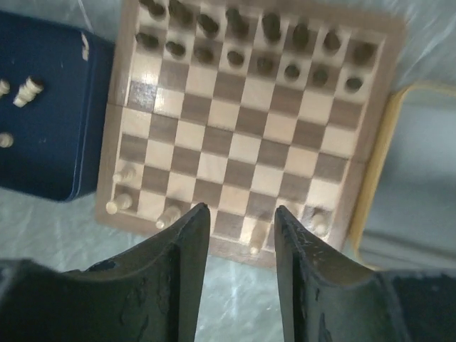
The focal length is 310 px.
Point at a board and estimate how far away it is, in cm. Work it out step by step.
Pixel: (243, 139)
Edge pixels: (109, 103), (370, 148)
Apparent span = √((370 - 109)² + (148 - 103)²) = 265 px
Real span ≈ 28.4 cm
Depth = focal length × real span / apparent span = 310 × 28.4 / 265 = 33.2 cm
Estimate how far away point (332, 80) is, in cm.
30.8
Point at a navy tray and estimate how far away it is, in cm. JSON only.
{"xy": [10, 46], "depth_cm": 36.5}
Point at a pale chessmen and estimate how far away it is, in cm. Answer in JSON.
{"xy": [0, 140], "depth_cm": 37.1}
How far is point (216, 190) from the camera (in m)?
0.34
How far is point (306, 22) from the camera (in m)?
0.30
